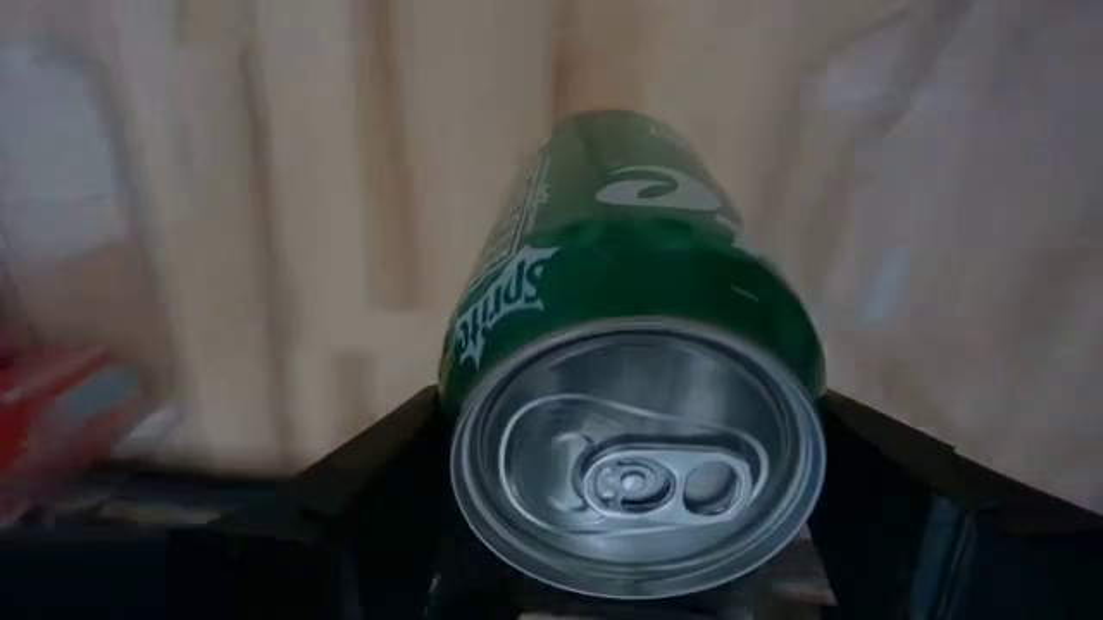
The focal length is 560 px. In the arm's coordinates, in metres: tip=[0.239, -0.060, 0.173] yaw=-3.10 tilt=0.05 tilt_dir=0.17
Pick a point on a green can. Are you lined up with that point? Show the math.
Green can: pixel (636, 328)
Spot straight below the gripper: (606, 413)
Offset right in the image ≈ 0.003 m
Offset up in the image ≈ 0.028 m
Image right, in the arm's axes = (cos(yaw), sin(yaw)) = (cos(-3.10), sin(-3.10)) = (-0.999, -0.042)
Image up, in the arm's axes = (-sin(yaw), cos(yaw)) = (0.042, -0.999)
Move = offset right * image right + offset up * image up = 0.003 * (-0.999, -0.042) + 0.028 * (0.042, -0.999) = (-0.002, -0.028) m
Goal = tip + move = (0.239, -0.060) + (-0.002, -0.028) = (0.237, -0.088) m
Length of the move = sqrt((-0.002)^2 + (-0.028)^2) = 0.028 m
Lined up (within 0.02 m)? 0.028 >= 0.02, so no
